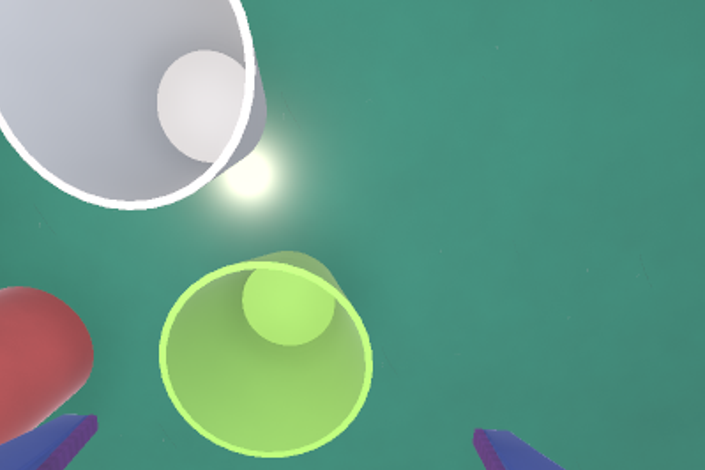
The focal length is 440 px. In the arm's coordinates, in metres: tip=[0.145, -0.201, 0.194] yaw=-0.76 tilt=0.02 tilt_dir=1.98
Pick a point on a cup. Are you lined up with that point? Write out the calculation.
Cup: at (267, 356)
Where the gripper would land: (314, 281)
Gap right in the image: about -0.027 m
Gap up in the image: about -0.043 m
Image right, in the arm's axes = (cos(yaw), sin(yaw)) = (cos(-0.76), sin(-0.76)) = (0.725, -0.689)
Image up, in the arm's axes = (-sin(yaw), cos(yaw)) = (0.689, 0.725)
Move = gap right * image right + gap up * image up = -0.027 * (0.725, -0.689) + (-0.043) * (0.689, 0.725) = (-0.049, -0.013) m
Target = tip + move = (0.145, -0.201) + (-0.049, -0.013) = (0.096, -0.214) m
Distance to move = sqrt((-0.049)^2 + (-0.013)^2) = 0.051 m
Lined up (within 0.02 m)? 0.051 >= 0.02, so no
